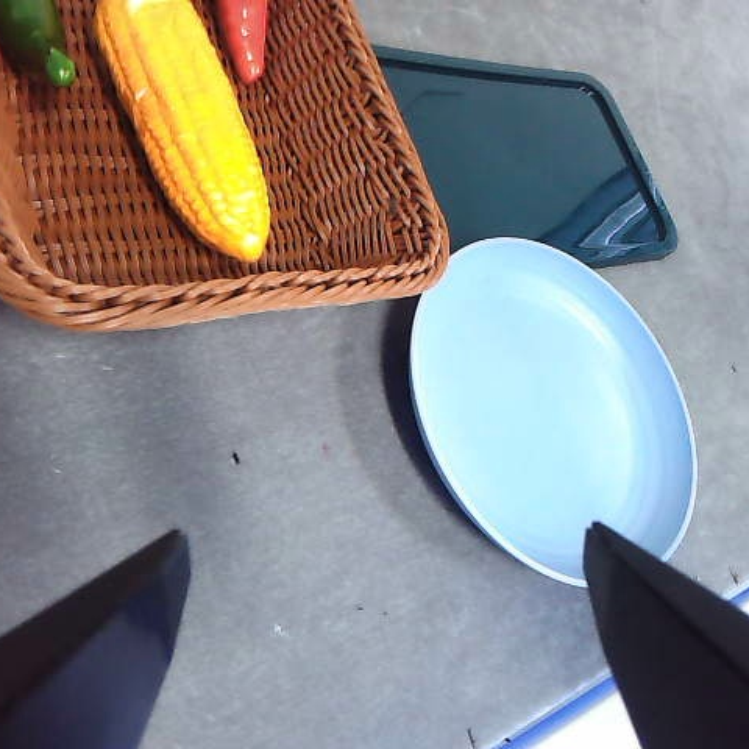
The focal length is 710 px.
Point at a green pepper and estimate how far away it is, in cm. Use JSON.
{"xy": [31, 31], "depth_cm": 29.6}
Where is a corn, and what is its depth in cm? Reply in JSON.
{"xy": [186, 117], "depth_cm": 29.4}
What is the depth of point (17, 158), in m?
0.290
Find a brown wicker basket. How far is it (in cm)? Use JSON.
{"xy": [5, 234], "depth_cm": 22.8}
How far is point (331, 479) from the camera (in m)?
0.328
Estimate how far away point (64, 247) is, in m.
0.293
